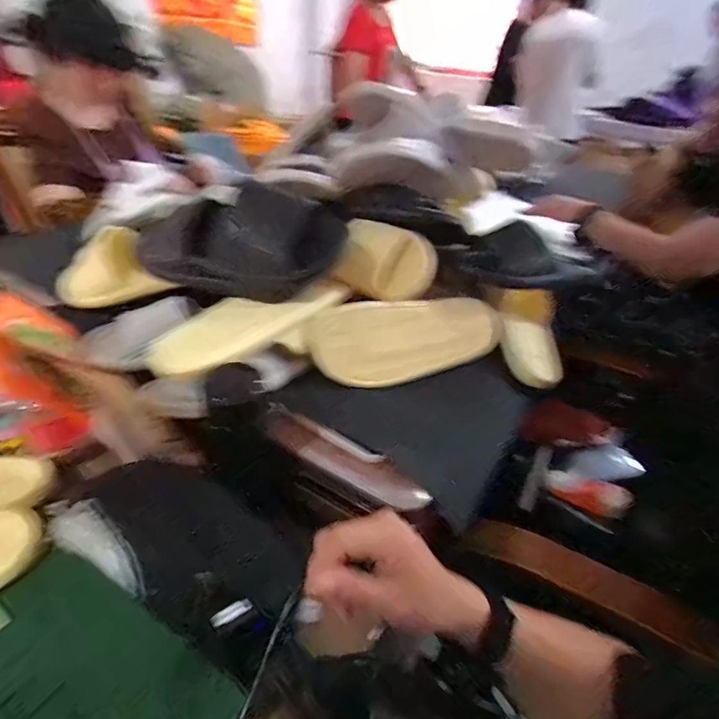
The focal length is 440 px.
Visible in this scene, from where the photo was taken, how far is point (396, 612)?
0.302 meters

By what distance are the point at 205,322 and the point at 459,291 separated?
1.188ft

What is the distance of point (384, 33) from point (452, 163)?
4.996ft

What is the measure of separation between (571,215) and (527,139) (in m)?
0.506

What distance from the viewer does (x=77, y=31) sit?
1020mm

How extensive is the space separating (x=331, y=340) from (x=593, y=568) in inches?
16.87

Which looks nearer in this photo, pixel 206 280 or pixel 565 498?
pixel 206 280

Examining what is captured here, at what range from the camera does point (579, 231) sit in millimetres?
1034

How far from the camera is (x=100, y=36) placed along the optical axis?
1018 mm

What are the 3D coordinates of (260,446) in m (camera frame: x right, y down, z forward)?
(-0.112, 0.099, 0.494)

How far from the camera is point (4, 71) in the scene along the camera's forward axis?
206.3 centimetres

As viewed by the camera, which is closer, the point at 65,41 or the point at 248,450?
the point at 248,450

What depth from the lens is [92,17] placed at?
997mm

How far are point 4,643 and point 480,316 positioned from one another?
0.612 metres

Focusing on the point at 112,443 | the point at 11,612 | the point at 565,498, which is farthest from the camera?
the point at 565,498

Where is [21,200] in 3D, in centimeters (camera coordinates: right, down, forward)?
(-88.0, -41.3, 113.5)

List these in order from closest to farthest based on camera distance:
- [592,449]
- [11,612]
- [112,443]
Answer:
[11,612]
[112,443]
[592,449]

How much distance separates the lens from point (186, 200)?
912 millimetres

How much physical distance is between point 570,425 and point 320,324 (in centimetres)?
59.8

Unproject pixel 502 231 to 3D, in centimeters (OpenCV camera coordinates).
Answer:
(19.4, -17.5, 59.4)

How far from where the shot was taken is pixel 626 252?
100.2 cm

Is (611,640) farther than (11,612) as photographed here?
No

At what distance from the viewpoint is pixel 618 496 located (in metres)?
0.697
